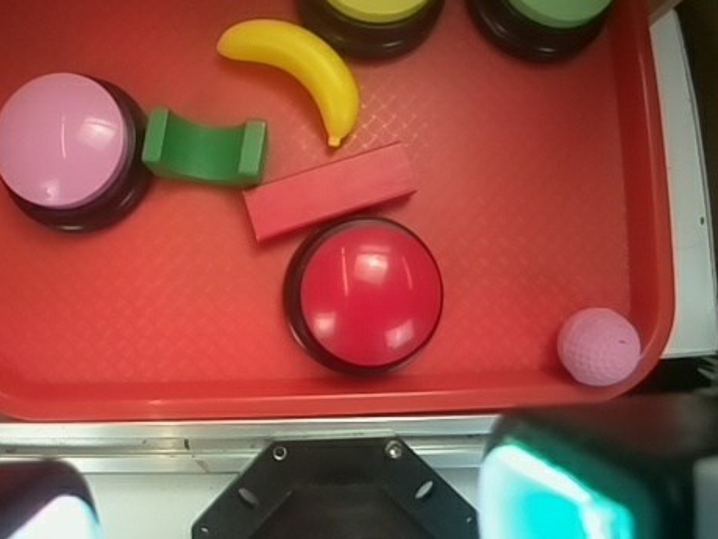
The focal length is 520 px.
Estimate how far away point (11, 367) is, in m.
0.285
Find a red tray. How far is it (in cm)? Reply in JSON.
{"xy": [56, 347], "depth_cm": 28.5}
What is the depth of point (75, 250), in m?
0.287
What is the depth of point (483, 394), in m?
0.272
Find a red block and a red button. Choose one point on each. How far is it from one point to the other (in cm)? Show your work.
Red block: pixel (331, 189), depth ≈ 27.3 cm
Red button: pixel (367, 291), depth ≈ 25.8 cm
Gap across the image ≈ 5.7 cm
Depth gap = 27.3 − 25.8 = 1.5 cm
Straight-line distance = √(gap across the image² + depth gap²) = √(5.7² + 1.5²) = 5.9 cm
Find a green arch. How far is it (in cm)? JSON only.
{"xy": [206, 147], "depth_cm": 27.5}
